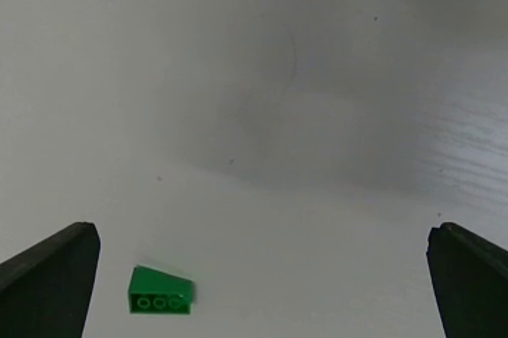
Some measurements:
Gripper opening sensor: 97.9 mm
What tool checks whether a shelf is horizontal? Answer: A spirit level
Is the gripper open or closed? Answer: The gripper is open.
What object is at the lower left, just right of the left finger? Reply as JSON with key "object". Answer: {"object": "toy brick"}
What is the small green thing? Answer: A toy building brick
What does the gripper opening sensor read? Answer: 97.9 mm
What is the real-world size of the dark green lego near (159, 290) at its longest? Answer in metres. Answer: 0.033m
